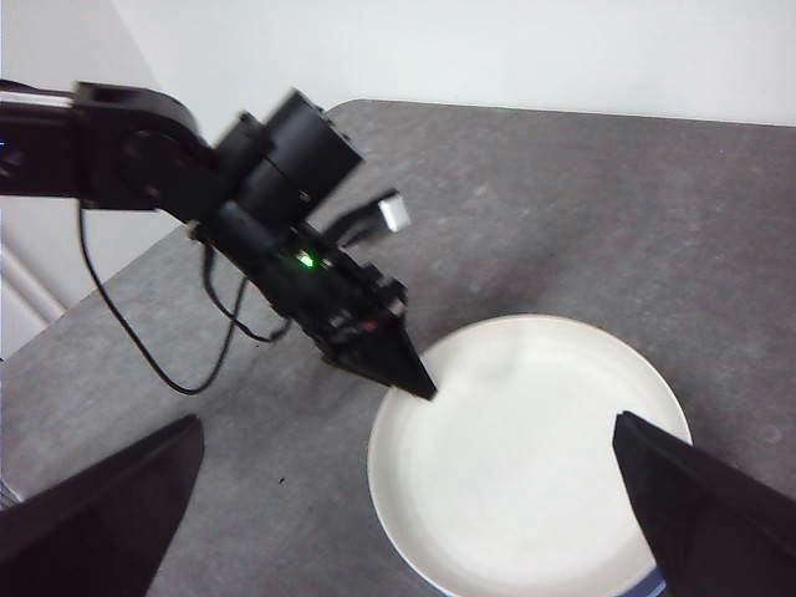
Input: Would the white plate @ (529,462) remain out ahead of the end effector after it moves 0.12 m forward? Answer yes or no.
Output: Yes.
Input: How far sideways must you move the gripper to be aligned with the white plate @ (529,462)?
Output: 0.088 m to the right.
Input: Robot, how far up or down in your own frame do you need to shift to line up with the white plate @ (529,462)?
Output: 0.190 m down.
